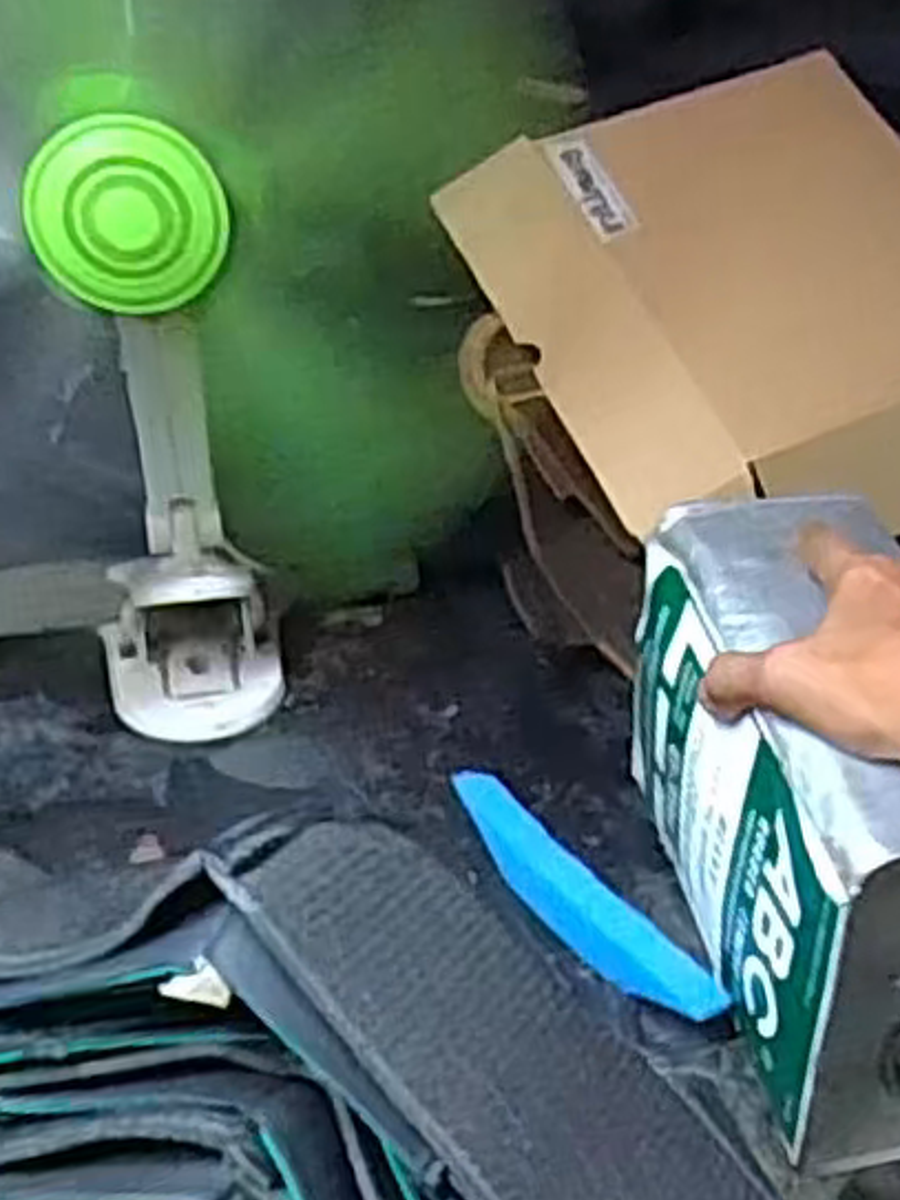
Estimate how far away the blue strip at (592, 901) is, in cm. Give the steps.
Edges: (450, 777), (716, 1020)
Real size ≈ 15.6 cm
Apparent size = √((716 − 450)² + (1020 − 777)²) = 360 px
Focal length ≈ 1380 px
Depth = focal length × real size / apparent size = 1380 × 15.6 / 360 = 59.8 cm
